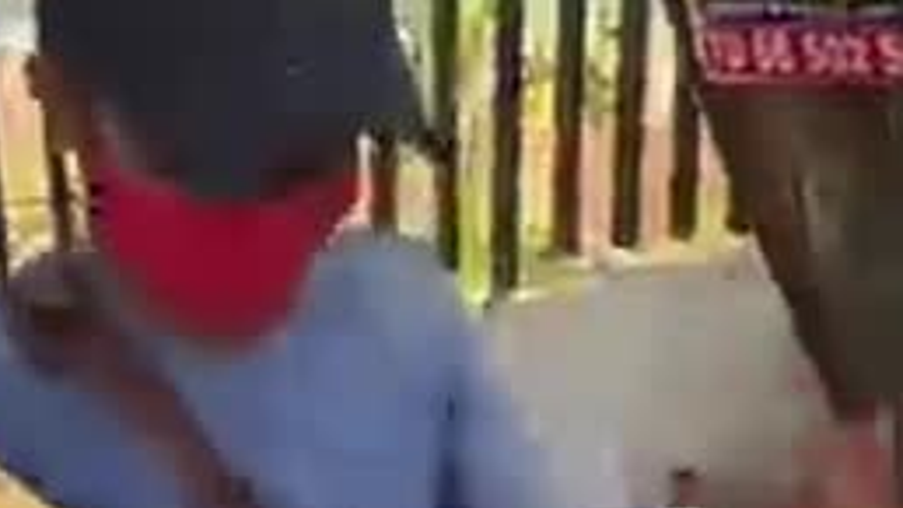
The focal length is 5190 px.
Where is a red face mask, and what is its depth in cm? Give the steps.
Location: (218, 250)
Opposite edges: (99, 239), (313, 257)
Span in the image = sqrt((313 - 99)^2 + (257 - 239)^2) = 215 px
Actual span: about 13.8 cm
Distance from the camera = focal length * actual span / span in the image = 5190 * 13.8 / 215 = 333.1 cm
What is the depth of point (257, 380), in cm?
351.6
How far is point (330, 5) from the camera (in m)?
3.33
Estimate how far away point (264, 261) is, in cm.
335.5
